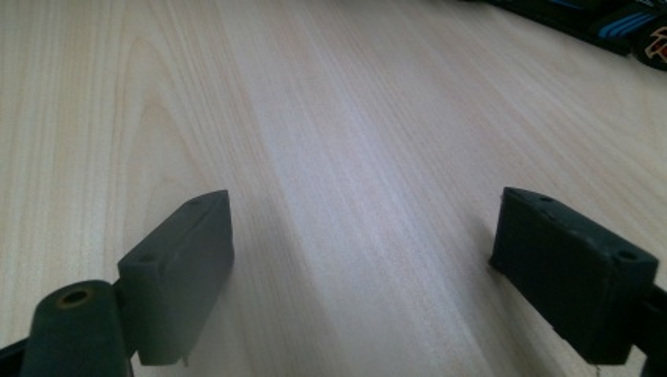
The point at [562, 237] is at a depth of 68 mm.
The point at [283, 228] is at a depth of 108 mm.
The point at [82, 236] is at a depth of 109 mm.
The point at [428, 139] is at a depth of 124 mm.
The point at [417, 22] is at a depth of 156 mm.
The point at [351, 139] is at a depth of 125 mm.
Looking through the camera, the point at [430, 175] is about 116 mm away.
